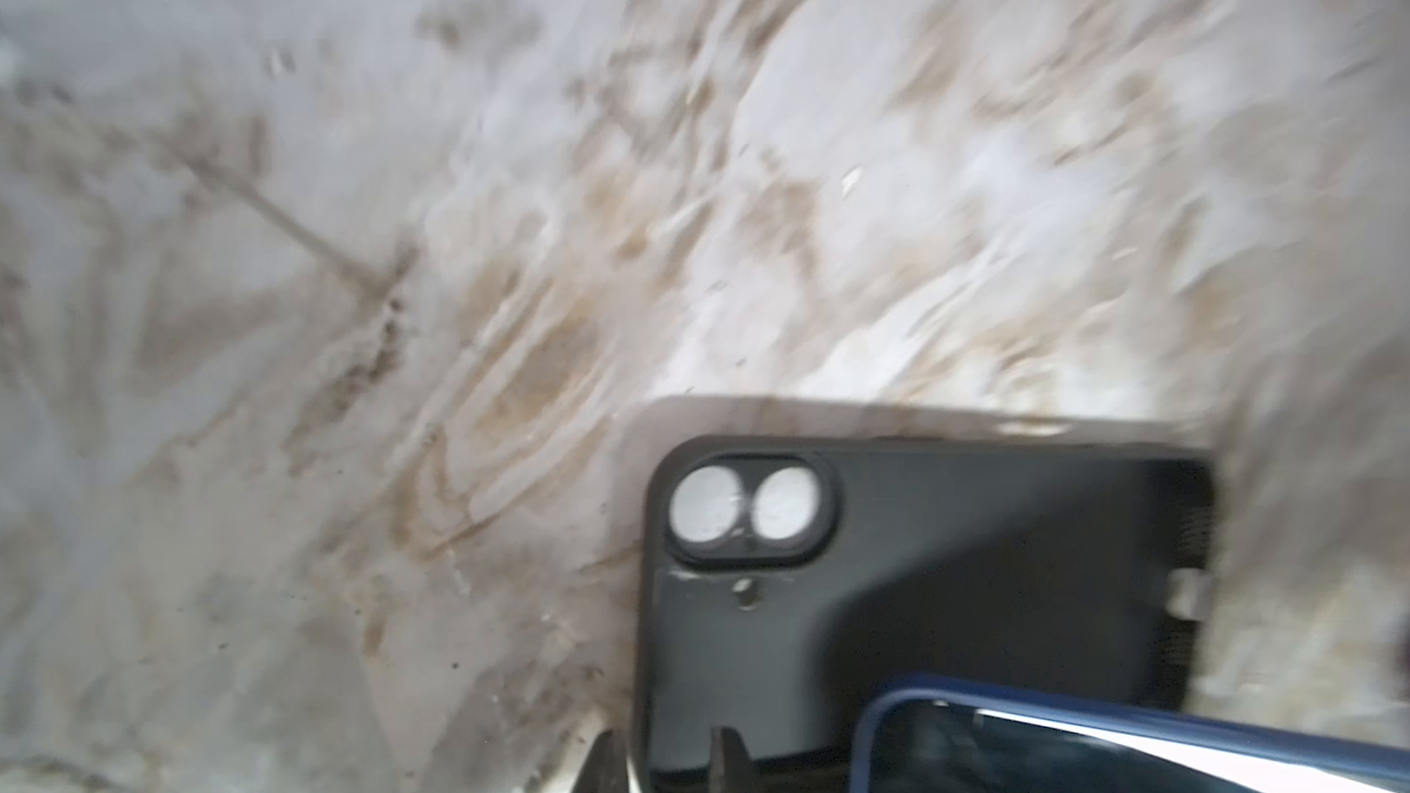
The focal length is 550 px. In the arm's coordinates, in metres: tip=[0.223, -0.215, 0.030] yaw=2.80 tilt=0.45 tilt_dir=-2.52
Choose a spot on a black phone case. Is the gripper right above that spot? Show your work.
Black phone case: at (919, 599)
Where the gripper would land: (639, 701)
Offset right in the image ≈ 0.067 m
Offset up in the image ≈ 0.014 m
Image right, in the arm's axes = (cos(yaw), sin(yaw)) = (cos(2.80), sin(2.80)) = (-0.942, 0.335)
Image up, in the arm's axes = (-sin(yaw), cos(yaw)) = (-0.335, -0.942)
Move = offset right × image right + offset up × image up = 0.067 × (-0.942, 0.335) + 0.014 × (-0.335, -0.942) = (-0.068, 0.009) m
Goal = tip + move = (0.223, -0.215) + (-0.068, 0.009) = (0.155, -0.206) m
Distance to move = √((-0.068)² + 0.009²) = 0.069 m
Lined up (within 0.02 m)? 0.069 ≥ 0.02, so no
